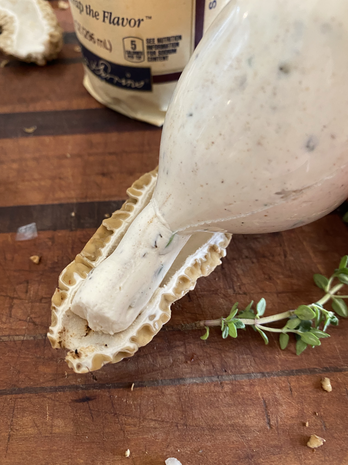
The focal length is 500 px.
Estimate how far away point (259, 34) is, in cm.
13.2
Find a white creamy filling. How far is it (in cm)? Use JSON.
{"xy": [128, 275], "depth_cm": 15.7}
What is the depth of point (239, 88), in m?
0.135
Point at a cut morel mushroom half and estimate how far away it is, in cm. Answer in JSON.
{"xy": [158, 303], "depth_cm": 16.6}
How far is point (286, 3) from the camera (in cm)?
13.0
